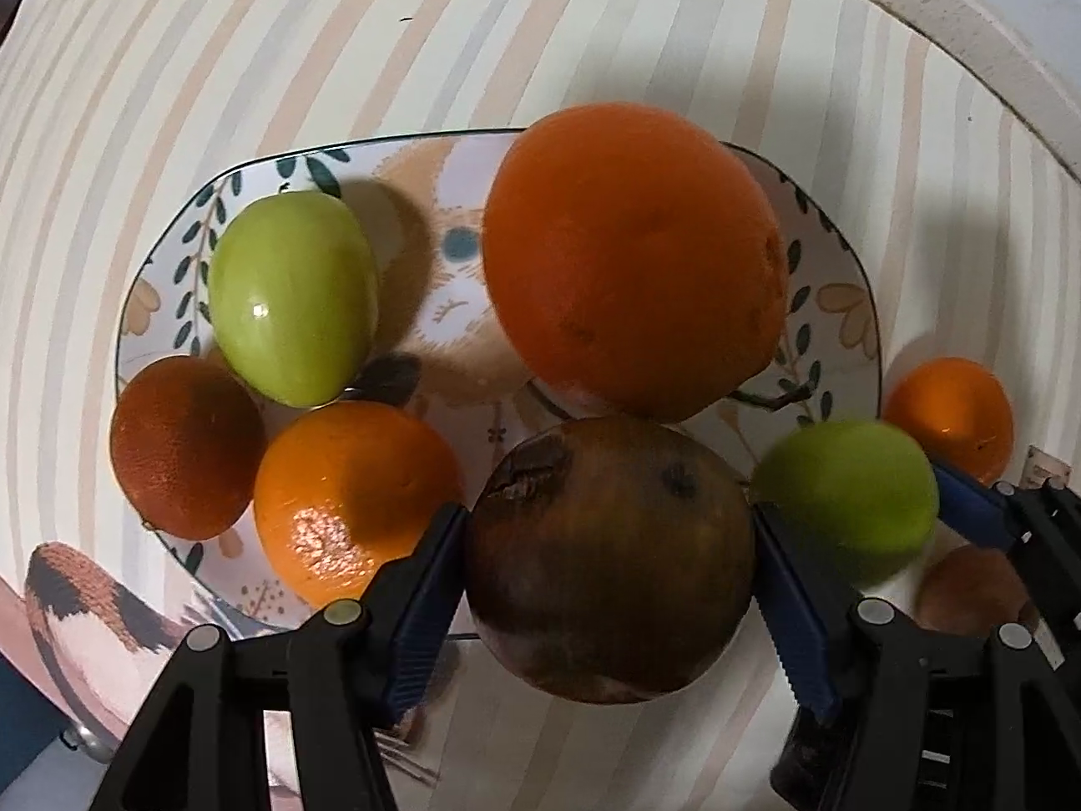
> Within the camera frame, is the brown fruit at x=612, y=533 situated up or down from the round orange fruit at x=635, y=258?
down
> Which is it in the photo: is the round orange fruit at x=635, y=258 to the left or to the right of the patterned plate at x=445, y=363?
right
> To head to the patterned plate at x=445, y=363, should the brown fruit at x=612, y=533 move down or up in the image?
up
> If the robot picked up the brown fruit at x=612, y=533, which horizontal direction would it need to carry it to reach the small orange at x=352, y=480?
left
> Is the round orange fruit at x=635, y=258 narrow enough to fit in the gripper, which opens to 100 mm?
Yes.
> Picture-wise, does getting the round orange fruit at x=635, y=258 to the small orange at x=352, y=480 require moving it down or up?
down
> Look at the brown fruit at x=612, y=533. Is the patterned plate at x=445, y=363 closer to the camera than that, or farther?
farther
